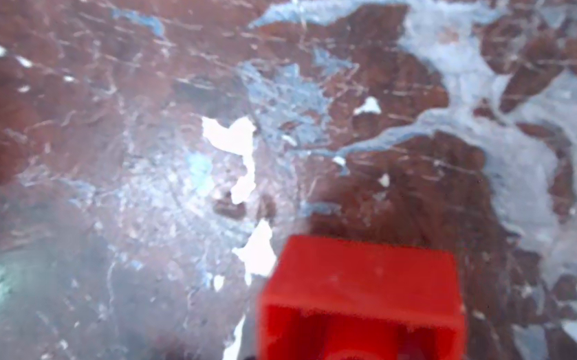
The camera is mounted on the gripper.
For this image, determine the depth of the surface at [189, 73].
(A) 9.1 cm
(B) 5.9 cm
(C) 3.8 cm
(A)
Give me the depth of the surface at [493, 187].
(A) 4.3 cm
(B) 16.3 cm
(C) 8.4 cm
(C)
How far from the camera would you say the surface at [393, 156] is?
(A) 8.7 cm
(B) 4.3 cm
(A)
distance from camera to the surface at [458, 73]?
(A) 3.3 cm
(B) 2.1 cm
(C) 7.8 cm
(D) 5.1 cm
(C)
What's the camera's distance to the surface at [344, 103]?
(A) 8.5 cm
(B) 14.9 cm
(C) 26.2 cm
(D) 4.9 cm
(A)
